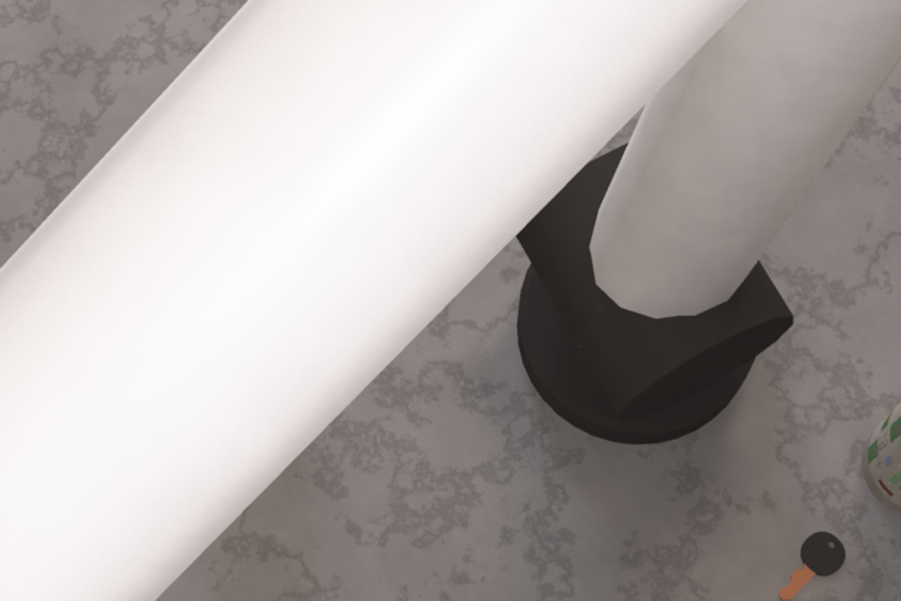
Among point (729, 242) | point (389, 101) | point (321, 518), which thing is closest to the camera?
point (389, 101)

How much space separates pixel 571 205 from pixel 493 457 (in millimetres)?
173

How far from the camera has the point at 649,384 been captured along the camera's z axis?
831 mm

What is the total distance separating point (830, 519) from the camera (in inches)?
36.99

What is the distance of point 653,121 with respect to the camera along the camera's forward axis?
70.8 cm

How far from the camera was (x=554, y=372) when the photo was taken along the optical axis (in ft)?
3.05

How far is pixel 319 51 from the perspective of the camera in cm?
34.3

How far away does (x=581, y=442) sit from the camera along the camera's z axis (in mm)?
953

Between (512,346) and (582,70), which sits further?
(512,346)

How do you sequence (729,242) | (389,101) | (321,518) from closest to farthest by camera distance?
(389,101) → (729,242) → (321,518)

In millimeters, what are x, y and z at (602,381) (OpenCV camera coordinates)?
(77, 41, 863)

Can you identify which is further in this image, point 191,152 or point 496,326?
point 496,326

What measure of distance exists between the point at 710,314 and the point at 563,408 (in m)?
0.14

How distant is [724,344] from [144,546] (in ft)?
1.65

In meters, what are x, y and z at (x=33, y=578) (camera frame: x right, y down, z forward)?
(-0.089, 0.059, 0.364)

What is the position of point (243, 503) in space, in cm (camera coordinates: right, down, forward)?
(-4.6, 4.5, 38.2)

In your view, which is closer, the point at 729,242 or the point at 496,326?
the point at 729,242

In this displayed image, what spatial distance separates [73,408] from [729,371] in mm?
597

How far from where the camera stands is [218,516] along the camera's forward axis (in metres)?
0.38

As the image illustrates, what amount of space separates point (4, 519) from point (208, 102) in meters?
0.10

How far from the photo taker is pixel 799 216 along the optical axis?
0.99 m

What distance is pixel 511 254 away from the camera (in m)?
0.99

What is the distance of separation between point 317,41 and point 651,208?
416 mm
